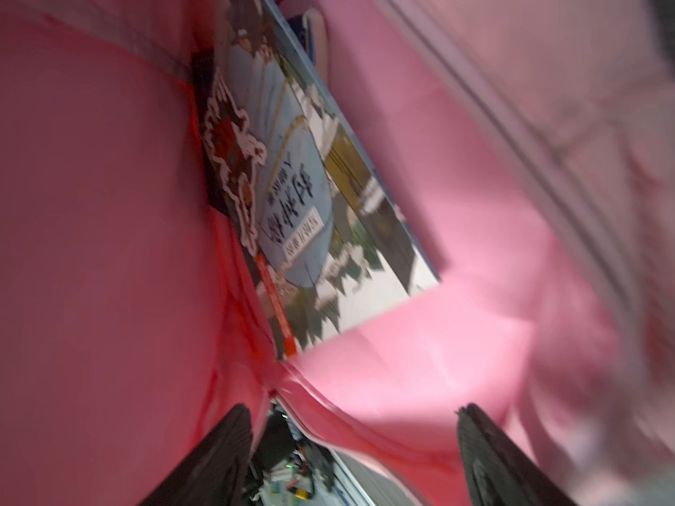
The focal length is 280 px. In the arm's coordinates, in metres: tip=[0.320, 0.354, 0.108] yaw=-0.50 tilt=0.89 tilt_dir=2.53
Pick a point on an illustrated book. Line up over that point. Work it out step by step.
Illustrated book: at (320, 209)
Going straight down, the gripper lands at: (456, 357)
Error right in the image ≈ -0.093 m
Error up in the image ≈ 0.043 m
Image right, in the arm's axes = (cos(yaw), sin(yaw)) = (cos(-0.50), sin(-0.50)) = (0.878, -0.479)
Image up, in the arm's axes = (-sin(yaw), cos(yaw)) = (0.479, 0.878)
Move = error right × image right + error up × image up = -0.093 × (0.878, -0.479) + 0.043 × (0.479, 0.878) = (-0.061, 0.082) m
New position = tip + move = (0.320, 0.354) + (-0.061, 0.082) = (0.259, 0.436) m
Distance to move = √((-0.061)² + 0.082²) = 0.102 m
Lined up already (within 0.02 m)? 0.102 ≥ 0.02, so no
